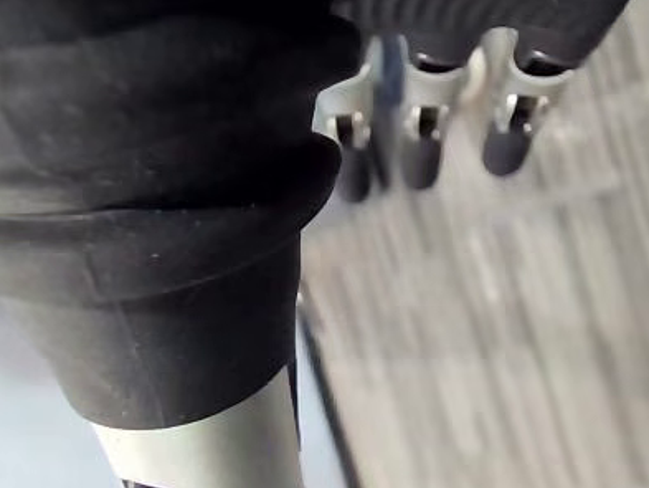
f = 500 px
What's the as-the-crow-flies distance from the surface at [517, 359] to the surface at [296, 58]?
a) 31 cm b) 44 cm c) 63 cm d) 91 cm
-> d
hey which is further back, the surface at [517, 359] or the surface at [233, 457]
a) the surface at [233, 457] b) the surface at [517, 359]
-> b
what is distance between the surface at [458, 229] and the surface at [525, 368]
a) 50 cm b) 27 cm c) 90 cm
-> b
Work out which of the surface at [296, 58] and the surface at [525, 368] is closer to the camera.
a) the surface at [525, 368] b) the surface at [296, 58]
-> b
distance from camera to the surface at [507, 313]?
a) 85 cm b) 41 cm
-> a
What's the z-distance of the surface at [606, 253] from the camera?
a) 66 cm b) 17 cm c) 8 cm d) 33 cm
-> a
Let me know whether the surface at [458, 229] is farther from the camera than 220 cm.
a) Yes b) No
-> b
